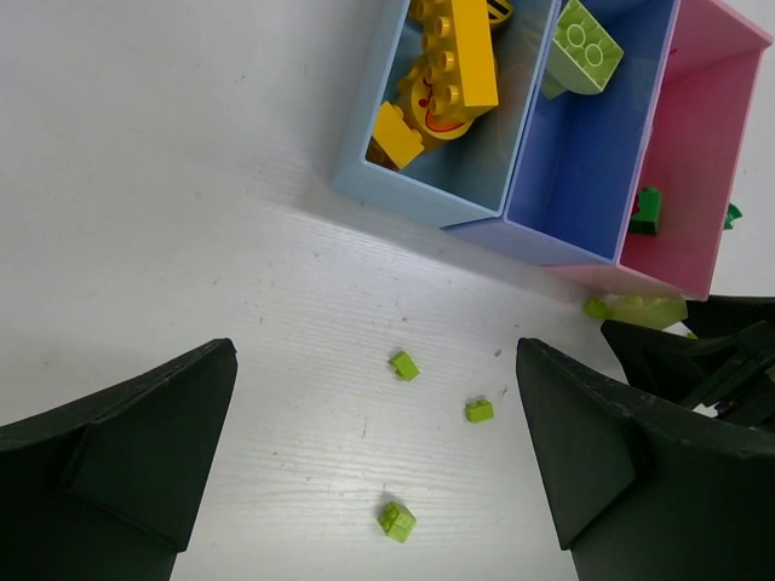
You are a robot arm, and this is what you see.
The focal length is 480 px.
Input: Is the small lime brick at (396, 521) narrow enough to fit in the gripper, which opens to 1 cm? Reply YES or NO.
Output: NO
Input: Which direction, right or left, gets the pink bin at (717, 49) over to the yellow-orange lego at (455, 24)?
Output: left
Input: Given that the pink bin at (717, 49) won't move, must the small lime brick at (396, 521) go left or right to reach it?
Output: right
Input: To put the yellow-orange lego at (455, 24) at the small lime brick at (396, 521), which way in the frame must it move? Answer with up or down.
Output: down
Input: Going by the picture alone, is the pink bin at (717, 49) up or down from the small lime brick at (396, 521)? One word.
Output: up
